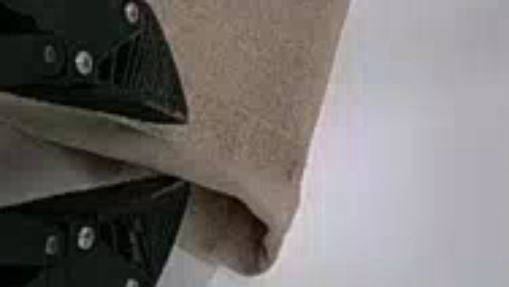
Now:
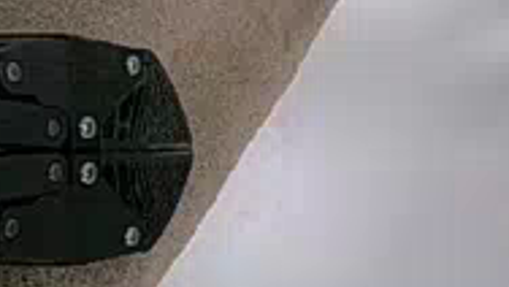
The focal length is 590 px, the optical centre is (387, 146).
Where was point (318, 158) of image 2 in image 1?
[359, 53]
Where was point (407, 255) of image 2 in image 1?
[454, 132]
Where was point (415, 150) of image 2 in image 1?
[439, 44]
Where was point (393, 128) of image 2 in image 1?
[416, 26]
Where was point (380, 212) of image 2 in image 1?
[422, 96]
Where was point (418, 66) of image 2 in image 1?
out of view
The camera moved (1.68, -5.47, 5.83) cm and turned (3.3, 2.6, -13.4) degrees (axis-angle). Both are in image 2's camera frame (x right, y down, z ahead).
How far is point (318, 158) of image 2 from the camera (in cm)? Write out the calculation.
Same point in image 1: (359, 53)
Lens distortion: small
With the camera's turn undone = (359, 53) rotated by (-3.3, -2.6, 13.4) degrees = (351, 80)
Parallax in y = 80 − 158 = -78 px
Pixels from centre = 80 − 146 = -66 px
Depth = (focal length × move down − pixels from centre × move ahead) / parallax = (590 × (-5.47) − (-66) × 5.83) / (-78) = (-3227.3 − (-384.78)) / (-78) = -2842.52 / (-78) = 36.4 cm
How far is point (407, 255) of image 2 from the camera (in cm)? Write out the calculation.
Same point in image 1: (454, 132)
Lens distortion: small
With the camera's turn undone = (454, 132) rotated by (-3.3, -2.6, 13.4) degrees = (425, 178)
Parallax in y = 178 − 255 = -77 px
Pixels from centre = 178 − 146 = 32 px
Depth = (focal length × move down − pixels from centre × move ahead) / parallax = (590 × (-5.47) − 32 × 5.83) / (-77) = (-3227.3 − 186.56) / (-77) = -3413.86 / (-77) = 44.3 cm
